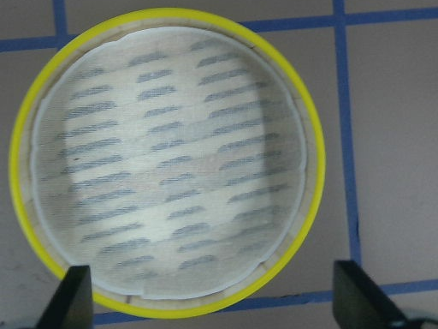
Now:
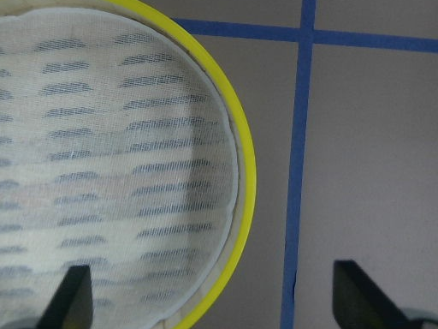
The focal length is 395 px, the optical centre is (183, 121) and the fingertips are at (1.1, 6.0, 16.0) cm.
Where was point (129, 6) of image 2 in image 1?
[206, 20]
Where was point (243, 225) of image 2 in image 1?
[318, 177]
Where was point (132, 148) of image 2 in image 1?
[215, 132]
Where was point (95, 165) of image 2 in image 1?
[188, 150]
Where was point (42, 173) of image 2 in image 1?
[148, 162]
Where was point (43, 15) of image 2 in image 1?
[133, 37]
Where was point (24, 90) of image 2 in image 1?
[124, 98]
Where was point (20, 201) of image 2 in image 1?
[133, 187]
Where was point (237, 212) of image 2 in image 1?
[309, 169]
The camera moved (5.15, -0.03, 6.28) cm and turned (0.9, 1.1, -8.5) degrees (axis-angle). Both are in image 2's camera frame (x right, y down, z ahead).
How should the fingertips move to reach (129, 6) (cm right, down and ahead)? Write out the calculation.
Same point in image 1: (206, 20)
Lens distortion: small
Corrected for the turn = (206, 20) rotated by (-0.9, -1.1, 8.5) degrees = (212, 31)
Parallax in x = 212 - 129 = 83 px
Pixels from centre = 212 - 183 = 29 px
Depth = (focal length * move right - pixels from centre * move ahead) / parallax = (395 * 5.15 - 29 * 6.28) / 83 = (2034.25 - 182.12) / 83 = 1852.13 / 83 = 22.3 cm
Right of the camera = (x - centre x) * depth / focal length = (129 - 183) * 22.3 / 395 = -3.0 cm
Down from the camera = (y - centre y) * depth / focal length = (6 - 121) * 22.3 / 395 = -6.5 cm
Offset = (right, down, depth) - fingertips = (-3.0, -6.5, 22.3) - (1.1, 6.0, 16.0) = (-4.1, -12.5, 6.3) cm
Is that point where the fingertips would close? no
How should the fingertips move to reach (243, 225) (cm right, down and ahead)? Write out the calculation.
Same point in image 1: (318, 177)
Lens distortion: small
Corrected for the turn = (318, 177) rotated by (-0.9, -1.1, 8.5) degrees = (300, 202)
Parallax in x = 300 - 243 = 57 px
Pixels from centre = 300 - 183 = 117 px
Depth = (focal length * move right - pixels from centre * move ahead) / parallax = (395 * 5.15 - 117 * 6.28) / 57 = (2034.25 - 734.76) / 57 = 1299.49 / 57 = 22.8 cm
Right of the camera = (x - centre x) * depth / focal length = (243 - 183) * 22.8 / 395 = 3.5 cm
Down from the camera = (y - centre y) * depth / focal length = (225 - 121) * 22.8 / 395 = 6.0 cm
Offset = (right, down, depth) - fingertips = (3.5, 6.0, 22.8) - (1.1, 6.0, 16.0) = (2.4, 0.0, 6.8) cm
Is that point where the fingertips would close? no
